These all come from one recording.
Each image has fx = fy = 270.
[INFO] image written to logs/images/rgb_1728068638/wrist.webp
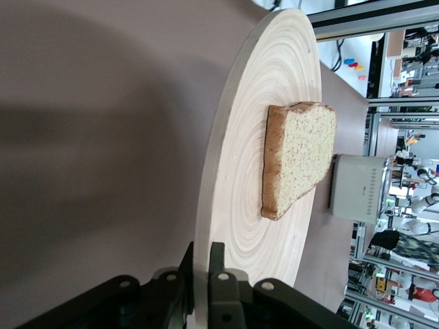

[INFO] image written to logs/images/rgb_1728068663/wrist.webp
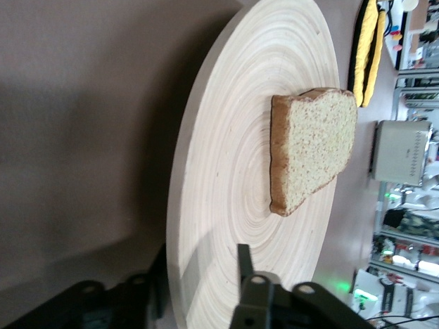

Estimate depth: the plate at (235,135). Close to 198 mm.
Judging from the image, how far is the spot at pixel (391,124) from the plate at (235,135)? That's roughly 1104 mm.
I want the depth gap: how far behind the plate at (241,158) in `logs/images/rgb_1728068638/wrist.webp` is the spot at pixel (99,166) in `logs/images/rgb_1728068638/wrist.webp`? 47 mm farther.
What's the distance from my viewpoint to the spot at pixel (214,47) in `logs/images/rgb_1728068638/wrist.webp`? Depth: 386 mm.
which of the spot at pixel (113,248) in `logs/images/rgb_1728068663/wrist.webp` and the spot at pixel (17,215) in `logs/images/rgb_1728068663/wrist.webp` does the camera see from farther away The spot at pixel (113,248) in `logs/images/rgb_1728068663/wrist.webp` is further away.
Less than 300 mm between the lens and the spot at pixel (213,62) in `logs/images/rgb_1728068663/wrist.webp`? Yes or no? Yes
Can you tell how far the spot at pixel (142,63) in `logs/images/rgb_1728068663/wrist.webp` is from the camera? 144 mm, roughly.
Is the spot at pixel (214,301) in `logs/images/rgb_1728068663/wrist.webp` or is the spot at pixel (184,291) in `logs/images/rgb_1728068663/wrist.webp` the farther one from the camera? The spot at pixel (214,301) in `logs/images/rgb_1728068663/wrist.webp`, it's more distant.
